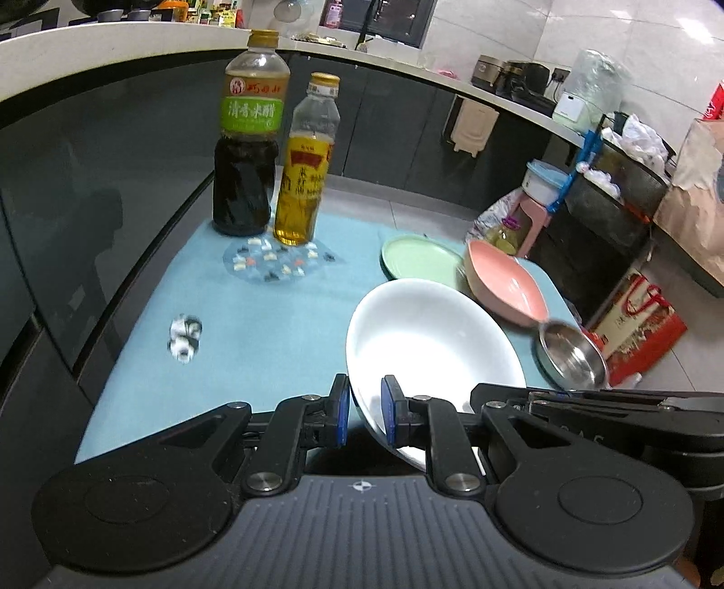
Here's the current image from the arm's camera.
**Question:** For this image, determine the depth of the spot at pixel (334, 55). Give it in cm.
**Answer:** Around 127.9cm

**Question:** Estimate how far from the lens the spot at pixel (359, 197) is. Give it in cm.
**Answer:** Around 178.9cm

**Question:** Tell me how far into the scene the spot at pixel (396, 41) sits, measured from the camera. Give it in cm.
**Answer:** Around 166.8cm

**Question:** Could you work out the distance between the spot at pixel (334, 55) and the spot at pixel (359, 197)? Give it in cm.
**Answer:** Around 78.6cm

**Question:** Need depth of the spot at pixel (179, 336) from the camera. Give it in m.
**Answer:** Around 0.286m

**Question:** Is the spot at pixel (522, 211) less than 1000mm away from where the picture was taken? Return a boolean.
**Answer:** False

